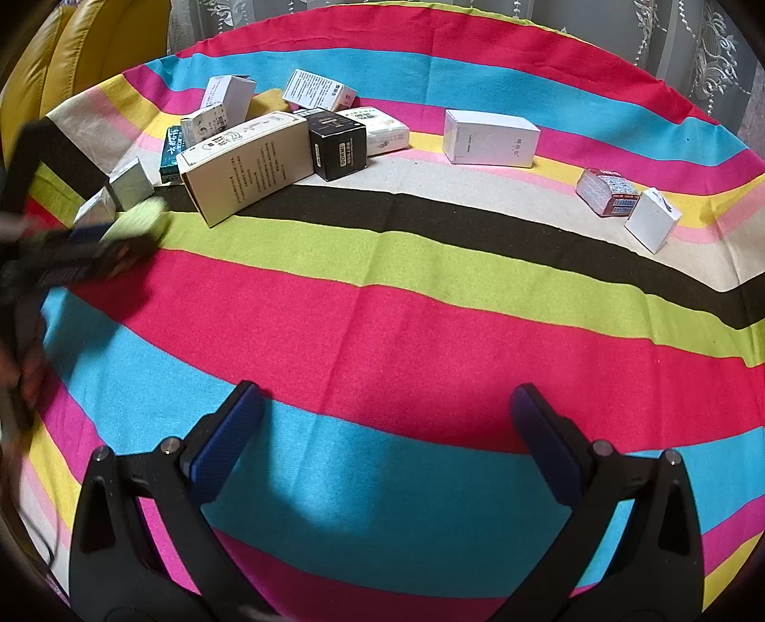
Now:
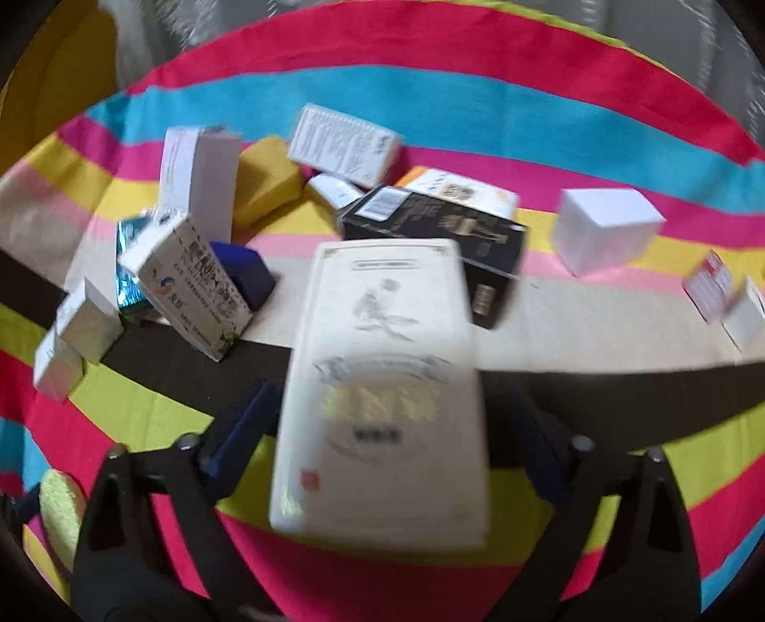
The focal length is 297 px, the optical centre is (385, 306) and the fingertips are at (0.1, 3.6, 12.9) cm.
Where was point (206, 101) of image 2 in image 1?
[236, 66]
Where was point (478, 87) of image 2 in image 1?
[412, 60]
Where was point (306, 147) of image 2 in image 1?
[293, 92]
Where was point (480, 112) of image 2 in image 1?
[411, 76]
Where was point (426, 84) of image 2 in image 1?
[377, 59]
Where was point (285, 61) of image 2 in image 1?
[290, 44]
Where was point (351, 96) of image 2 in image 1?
[329, 67]
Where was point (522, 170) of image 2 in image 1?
[437, 112]
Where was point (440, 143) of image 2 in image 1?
[382, 95]
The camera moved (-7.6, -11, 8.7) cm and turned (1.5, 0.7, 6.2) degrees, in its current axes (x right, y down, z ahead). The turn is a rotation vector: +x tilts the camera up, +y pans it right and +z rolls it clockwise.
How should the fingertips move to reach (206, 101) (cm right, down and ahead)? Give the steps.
Match in image 1: (236, 66)
Lens distortion: too large to triangulate
Depth ≈ 16.8 cm
Right of the camera ≈ -14.9 cm
Down from the camera ≈ -17.1 cm
From the fingertips = (right, down, depth) - fingertips = (-14.9, -17.1, 16.8) - (0.1, 3.6, 12.9) = (-15.0, -20.7, 3.9) cm
Is that point where the fingertips would close? no
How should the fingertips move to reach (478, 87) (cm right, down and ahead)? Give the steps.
Match in image 1: (412, 60)
Lens distortion: too large to triangulate
Depth ≈ 17.9 cm
Right of the camera ≈ 7.4 cm
Down from the camera ≈ -17.4 cm
From the fingertips = (right, down, depth) - fingertips = (7.4, -17.4, 17.9) - (0.1, 3.6, 12.9) = (7.3, -21.0, 5.0) cm
Is that point where the fingertips would close? no
